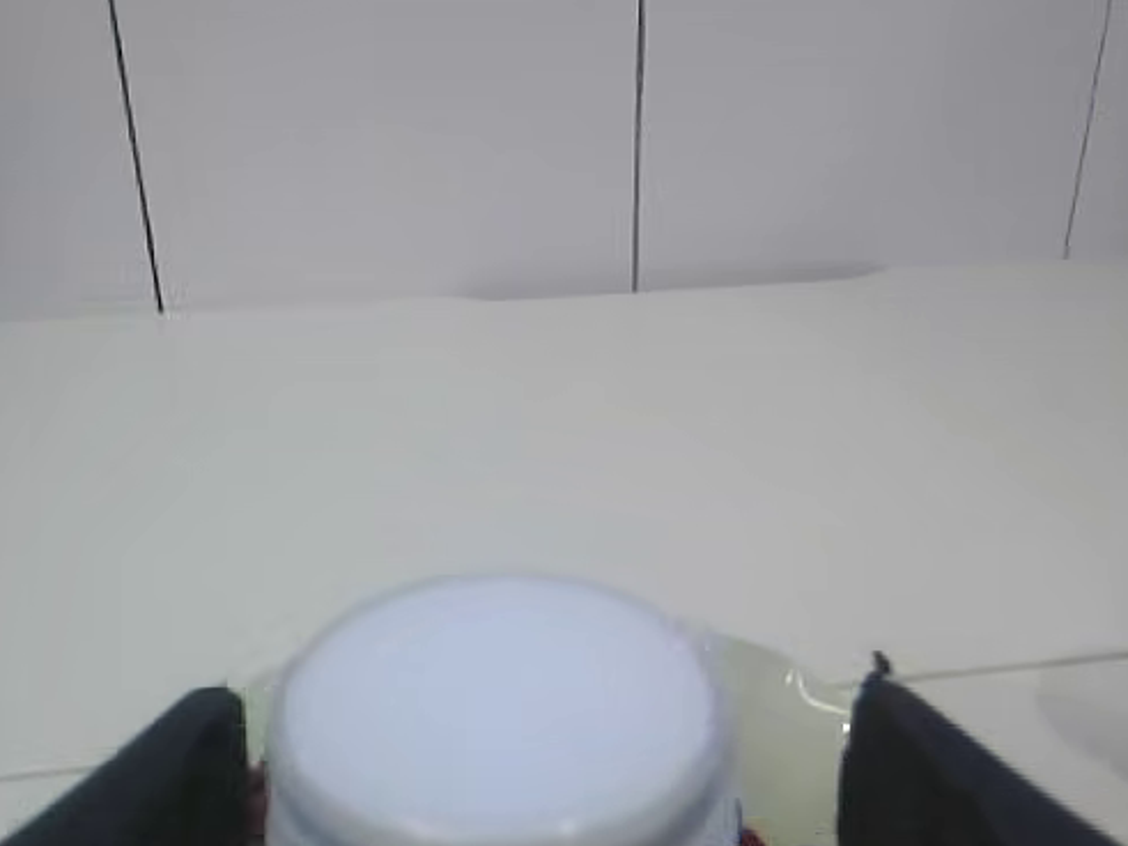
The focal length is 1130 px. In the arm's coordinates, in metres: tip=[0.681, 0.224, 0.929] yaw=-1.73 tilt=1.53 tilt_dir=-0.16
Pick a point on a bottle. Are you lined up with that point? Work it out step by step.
Bottle: at (504, 812)
Where the gripper would land if lowered straight down: (544, 762)
Offset right in the image ≈ -0.004 m
Offset up in the image ≈ -0.031 m
Image right, in the arm's axes = (cos(yaw), sin(yaw)) = (cos(-1.73), sin(-1.73)) = (-0.159, -0.987)
Image up, in the arm's axes = (-sin(yaw), cos(yaw)) = (0.987, -0.159)
Move = offset right × image right + offset up × image up = -0.004 × (-0.159, -0.987) + (-0.031) × (0.987, -0.159) = (-0.030, 0.009) m
Target = tip + move = (0.681, 0.224) + (-0.030, 0.009) = (0.651, 0.233) m
Distance to move = √((-0.030)² + 0.009²) = 0.031 m
Lined up (within 0.02 m)? 0.031 ≥ 0.02, so no
